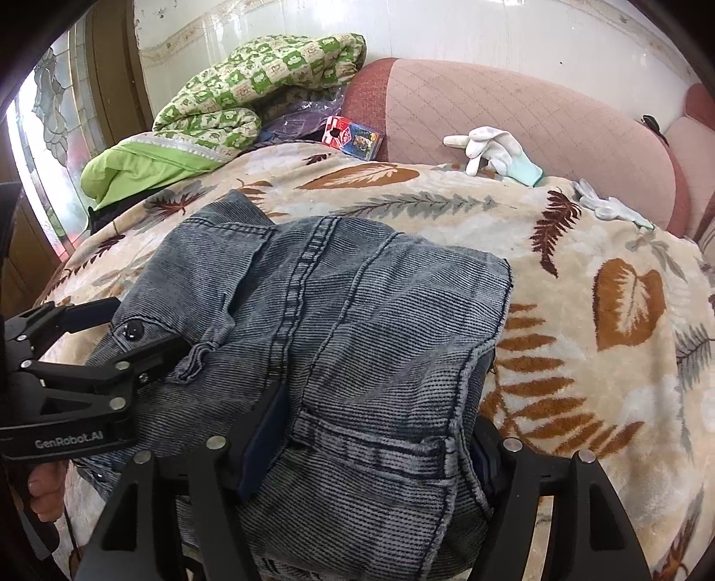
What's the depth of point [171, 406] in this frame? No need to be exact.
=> 4in
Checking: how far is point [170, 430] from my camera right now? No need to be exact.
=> 4in
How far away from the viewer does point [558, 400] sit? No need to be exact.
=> 5in
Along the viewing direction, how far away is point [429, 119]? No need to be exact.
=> 14in
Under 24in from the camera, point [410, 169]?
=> yes
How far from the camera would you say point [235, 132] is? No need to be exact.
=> 15in
